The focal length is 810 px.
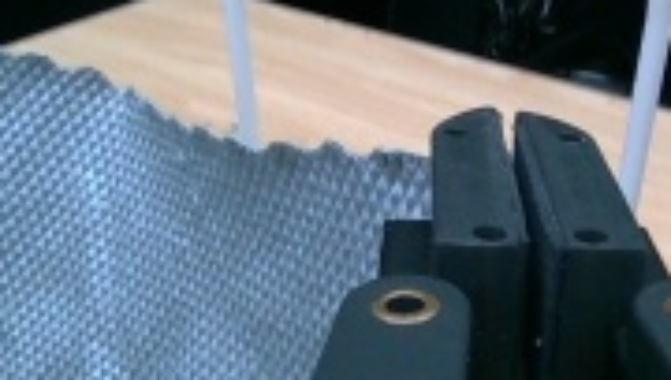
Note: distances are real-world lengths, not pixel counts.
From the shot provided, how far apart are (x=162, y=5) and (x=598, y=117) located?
0.38 m

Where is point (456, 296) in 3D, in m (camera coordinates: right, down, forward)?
(0.011, 0.010, 0.073)

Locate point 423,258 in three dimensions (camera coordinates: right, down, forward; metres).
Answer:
(0.010, 0.008, 0.089)

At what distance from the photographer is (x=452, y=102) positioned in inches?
20.96

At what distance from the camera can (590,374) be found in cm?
7.9

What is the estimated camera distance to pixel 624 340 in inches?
2.86

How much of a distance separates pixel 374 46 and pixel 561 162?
534 mm

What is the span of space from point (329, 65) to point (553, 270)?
1.705ft

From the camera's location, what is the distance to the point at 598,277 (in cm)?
7.5

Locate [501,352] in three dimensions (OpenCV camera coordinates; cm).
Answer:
(1.7, 1.6, 8.2)

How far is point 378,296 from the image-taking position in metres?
0.07

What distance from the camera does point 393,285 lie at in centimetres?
7.6

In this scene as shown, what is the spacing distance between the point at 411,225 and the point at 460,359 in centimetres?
3.2

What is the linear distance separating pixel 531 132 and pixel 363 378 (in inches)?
2.05

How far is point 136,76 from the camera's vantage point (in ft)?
1.89

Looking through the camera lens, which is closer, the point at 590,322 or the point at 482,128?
the point at 590,322

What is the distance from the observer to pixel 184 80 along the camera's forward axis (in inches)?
22.39

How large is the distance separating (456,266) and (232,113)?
1.490 feet

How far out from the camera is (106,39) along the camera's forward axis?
630 mm
